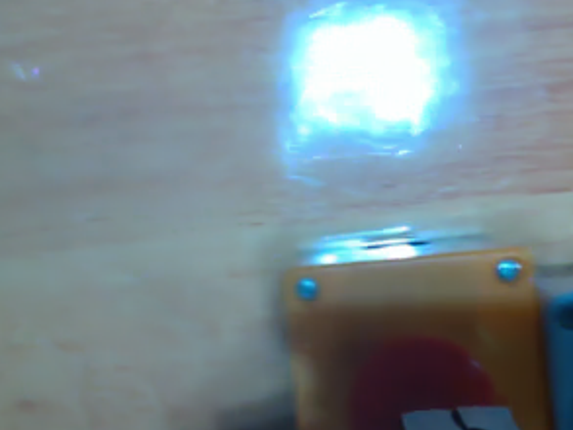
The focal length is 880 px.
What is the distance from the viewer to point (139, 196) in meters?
0.324

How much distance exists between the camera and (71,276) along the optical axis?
326 mm

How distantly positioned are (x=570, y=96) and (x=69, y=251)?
189 mm

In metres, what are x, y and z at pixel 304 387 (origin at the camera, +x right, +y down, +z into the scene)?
(0.005, 0.050, 0.256)

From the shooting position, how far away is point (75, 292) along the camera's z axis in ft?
1.071

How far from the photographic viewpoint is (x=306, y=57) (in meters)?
0.318

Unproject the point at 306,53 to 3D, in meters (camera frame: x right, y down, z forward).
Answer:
(0.007, -0.058, 0.318)

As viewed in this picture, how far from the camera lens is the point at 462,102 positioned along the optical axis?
1.035 ft

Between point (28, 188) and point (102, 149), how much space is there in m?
0.031

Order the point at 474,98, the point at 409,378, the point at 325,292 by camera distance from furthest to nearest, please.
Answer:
the point at 474,98, the point at 325,292, the point at 409,378

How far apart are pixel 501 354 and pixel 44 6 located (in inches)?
7.92

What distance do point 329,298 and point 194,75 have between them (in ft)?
0.357

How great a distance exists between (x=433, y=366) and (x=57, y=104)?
171 millimetres

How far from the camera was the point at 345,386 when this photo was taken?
25.5 cm

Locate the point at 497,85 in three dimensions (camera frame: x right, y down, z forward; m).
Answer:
(0.075, -0.046, 0.314)

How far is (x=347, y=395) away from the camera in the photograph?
0.255 meters

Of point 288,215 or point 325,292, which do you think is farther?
point 288,215

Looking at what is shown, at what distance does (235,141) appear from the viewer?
12.64 inches

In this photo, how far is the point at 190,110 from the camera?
1.055 ft

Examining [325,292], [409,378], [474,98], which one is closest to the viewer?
[409,378]

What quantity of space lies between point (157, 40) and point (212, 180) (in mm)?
54

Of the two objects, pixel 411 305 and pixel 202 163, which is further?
pixel 202 163

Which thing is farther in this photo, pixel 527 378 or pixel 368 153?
pixel 368 153
